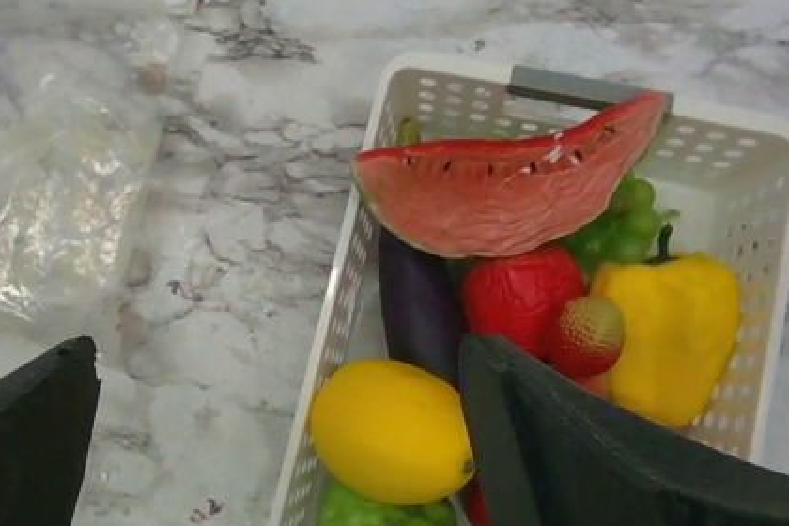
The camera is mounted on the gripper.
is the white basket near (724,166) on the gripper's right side yes
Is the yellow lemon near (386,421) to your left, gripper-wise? no
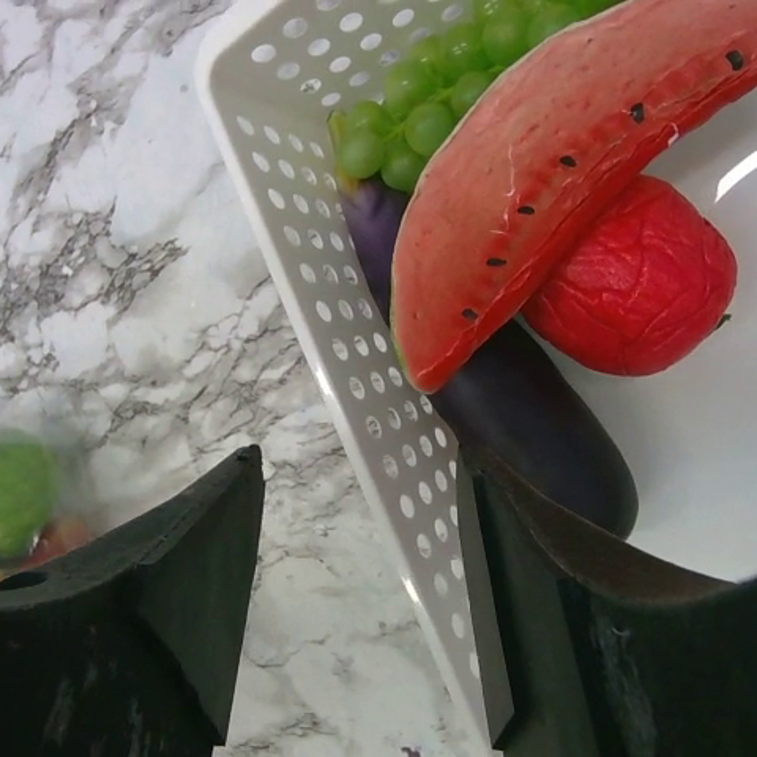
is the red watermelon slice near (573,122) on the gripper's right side yes
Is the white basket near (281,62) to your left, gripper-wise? yes
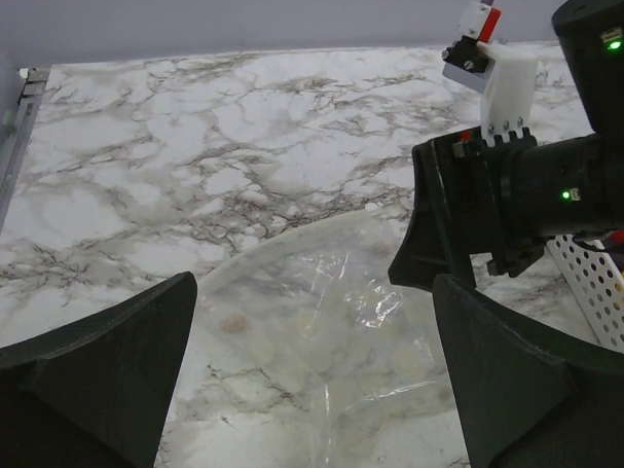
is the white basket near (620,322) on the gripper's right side yes
